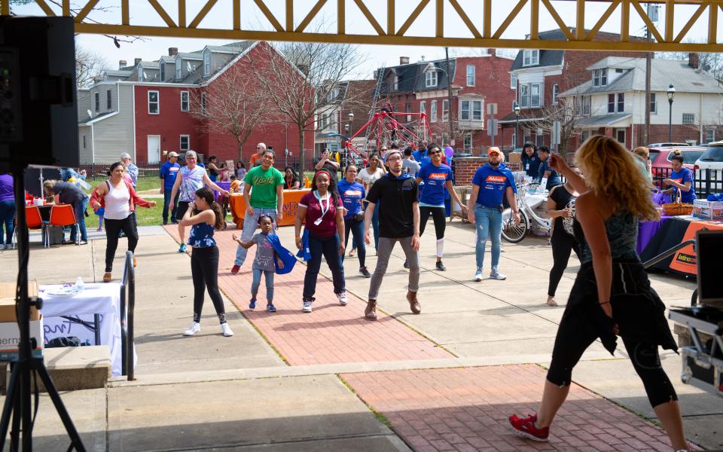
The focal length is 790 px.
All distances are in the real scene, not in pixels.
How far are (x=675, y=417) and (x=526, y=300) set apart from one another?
19.9 feet

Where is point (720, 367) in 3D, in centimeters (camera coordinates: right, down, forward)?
(196, 77, 428)

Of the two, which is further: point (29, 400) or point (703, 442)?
point (703, 442)

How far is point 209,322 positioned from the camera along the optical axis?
9312 mm

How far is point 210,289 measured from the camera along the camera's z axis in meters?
8.51

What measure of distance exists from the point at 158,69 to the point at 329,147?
650 inches

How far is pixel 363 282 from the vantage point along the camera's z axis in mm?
11953

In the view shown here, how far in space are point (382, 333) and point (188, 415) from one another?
11.4 feet

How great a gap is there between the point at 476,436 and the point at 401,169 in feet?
16.3

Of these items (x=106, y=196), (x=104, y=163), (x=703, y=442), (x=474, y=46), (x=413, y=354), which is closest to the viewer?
(x=703, y=442)

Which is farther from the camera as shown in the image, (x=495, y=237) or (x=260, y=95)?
(x=260, y=95)

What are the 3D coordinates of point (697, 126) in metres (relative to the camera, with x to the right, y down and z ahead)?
(24.24, -7.21, 56.75)

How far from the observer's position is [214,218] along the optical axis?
27.8ft

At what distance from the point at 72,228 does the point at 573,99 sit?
4606cm

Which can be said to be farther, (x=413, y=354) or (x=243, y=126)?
(x=243, y=126)

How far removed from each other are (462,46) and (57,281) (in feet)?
28.1

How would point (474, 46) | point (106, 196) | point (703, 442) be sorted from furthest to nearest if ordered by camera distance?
1. point (106, 196)
2. point (474, 46)
3. point (703, 442)

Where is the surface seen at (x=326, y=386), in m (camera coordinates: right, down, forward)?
(-0.28, 1.28, 6.27)

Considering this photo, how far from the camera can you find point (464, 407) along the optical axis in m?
5.80

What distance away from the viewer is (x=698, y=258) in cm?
484

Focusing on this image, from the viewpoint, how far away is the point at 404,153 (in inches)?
882

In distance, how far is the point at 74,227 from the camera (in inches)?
655

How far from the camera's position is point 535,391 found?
6.21 m
